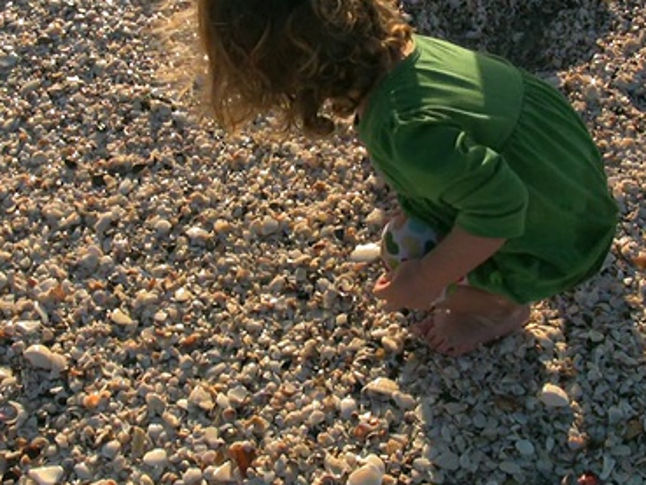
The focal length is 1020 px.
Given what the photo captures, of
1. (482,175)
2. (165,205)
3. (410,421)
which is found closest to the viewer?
(482,175)

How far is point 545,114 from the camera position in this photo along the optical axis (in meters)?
2.12

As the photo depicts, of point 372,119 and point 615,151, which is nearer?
point 372,119

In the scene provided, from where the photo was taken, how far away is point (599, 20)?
3.22m

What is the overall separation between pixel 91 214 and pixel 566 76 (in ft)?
4.81

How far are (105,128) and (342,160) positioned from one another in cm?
73

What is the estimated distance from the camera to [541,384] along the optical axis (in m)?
2.44

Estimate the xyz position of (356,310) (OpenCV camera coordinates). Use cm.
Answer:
(9, 18, 264)

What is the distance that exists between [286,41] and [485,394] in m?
1.01

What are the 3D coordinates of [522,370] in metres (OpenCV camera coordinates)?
(0.48, 0.31, 2.47)

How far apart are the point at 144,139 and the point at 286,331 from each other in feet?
2.65

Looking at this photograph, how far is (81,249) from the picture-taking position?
2.79 metres

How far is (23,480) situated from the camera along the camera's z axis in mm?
2379

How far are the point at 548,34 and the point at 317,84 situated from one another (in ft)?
4.71

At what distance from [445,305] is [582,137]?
56 cm

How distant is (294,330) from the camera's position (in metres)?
2.61

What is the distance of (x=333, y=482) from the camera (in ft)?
7.67

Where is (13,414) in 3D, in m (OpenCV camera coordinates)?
(-0.75, 0.42, 2.48)

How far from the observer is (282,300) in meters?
2.66

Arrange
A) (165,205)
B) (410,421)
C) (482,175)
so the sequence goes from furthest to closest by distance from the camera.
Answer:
1. (165,205)
2. (410,421)
3. (482,175)

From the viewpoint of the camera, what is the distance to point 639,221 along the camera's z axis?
2.75 metres

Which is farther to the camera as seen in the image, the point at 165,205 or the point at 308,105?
the point at 165,205

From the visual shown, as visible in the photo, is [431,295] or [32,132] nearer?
[431,295]
